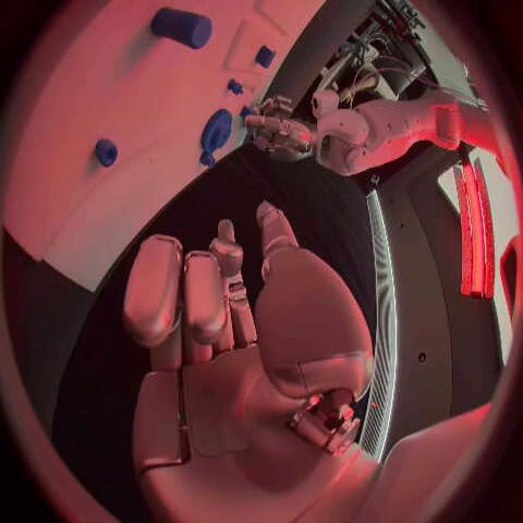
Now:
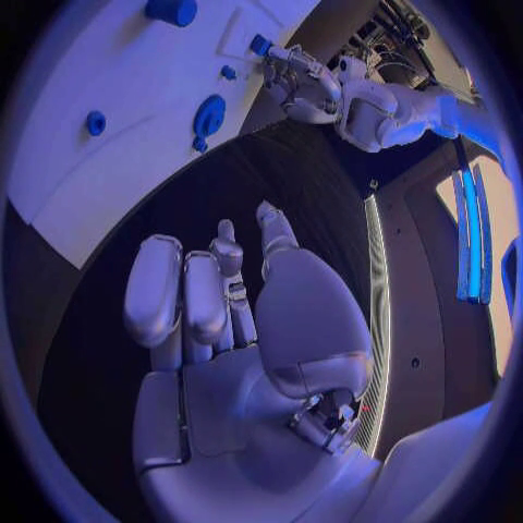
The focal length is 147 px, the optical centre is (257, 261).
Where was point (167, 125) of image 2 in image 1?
[176, 144]
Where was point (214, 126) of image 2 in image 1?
[221, 140]
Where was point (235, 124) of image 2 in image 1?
[241, 135]
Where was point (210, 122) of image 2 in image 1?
[218, 136]
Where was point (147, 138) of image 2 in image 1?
[157, 160]
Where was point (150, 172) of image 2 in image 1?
[160, 191]
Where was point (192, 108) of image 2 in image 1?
[200, 125]
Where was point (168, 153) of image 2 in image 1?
[177, 170]
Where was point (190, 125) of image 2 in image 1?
[198, 141]
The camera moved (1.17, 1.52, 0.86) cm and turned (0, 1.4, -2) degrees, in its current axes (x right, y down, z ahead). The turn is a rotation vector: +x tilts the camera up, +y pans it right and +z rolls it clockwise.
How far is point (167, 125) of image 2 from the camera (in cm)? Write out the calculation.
Match in image 1: (176, 144)
Lens distortion: too large to triangulate
Depth ≈ 12.3 cm
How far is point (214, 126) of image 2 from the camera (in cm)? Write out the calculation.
Match in image 1: (221, 140)
Lens distortion: too large to triangulate
Depth ≈ 18.0 cm
